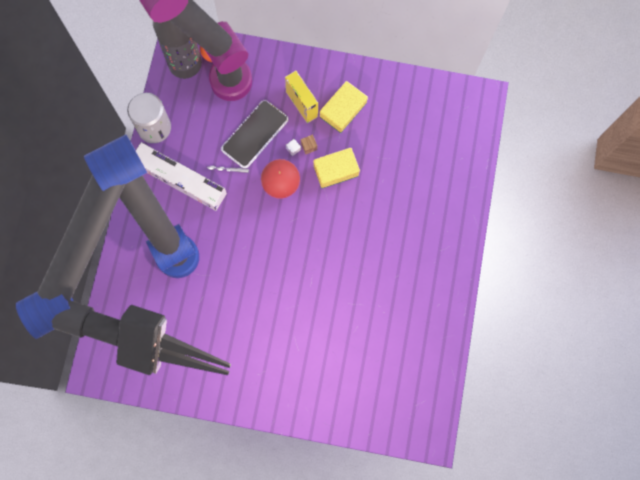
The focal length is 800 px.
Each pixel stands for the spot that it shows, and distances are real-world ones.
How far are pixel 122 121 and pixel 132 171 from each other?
1473mm

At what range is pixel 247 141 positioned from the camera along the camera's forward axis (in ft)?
5.759

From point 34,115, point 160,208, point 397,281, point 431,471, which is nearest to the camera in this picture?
point 160,208

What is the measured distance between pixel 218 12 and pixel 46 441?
55.28 inches

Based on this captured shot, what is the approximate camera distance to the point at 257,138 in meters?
1.757

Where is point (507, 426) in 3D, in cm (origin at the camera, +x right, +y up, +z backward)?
(57.4, -57.1, -245.7)

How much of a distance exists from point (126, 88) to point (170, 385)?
137.1 centimetres

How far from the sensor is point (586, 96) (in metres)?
2.713

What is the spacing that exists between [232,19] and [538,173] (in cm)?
110.7

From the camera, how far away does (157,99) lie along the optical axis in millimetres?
1666

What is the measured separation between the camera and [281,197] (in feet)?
5.556

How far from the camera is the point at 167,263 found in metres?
1.581

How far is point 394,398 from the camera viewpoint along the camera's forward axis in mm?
1641

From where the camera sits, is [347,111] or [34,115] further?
[34,115]

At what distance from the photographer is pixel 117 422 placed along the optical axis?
244.2 cm

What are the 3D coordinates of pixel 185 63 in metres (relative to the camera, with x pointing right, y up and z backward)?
(-0.290, 0.380, -1.727)

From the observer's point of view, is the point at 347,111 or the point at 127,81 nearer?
the point at 347,111

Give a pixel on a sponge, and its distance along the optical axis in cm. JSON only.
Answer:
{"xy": [336, 168], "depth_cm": 171.0}

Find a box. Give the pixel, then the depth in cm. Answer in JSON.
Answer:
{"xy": [181, 177], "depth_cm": 170.0}
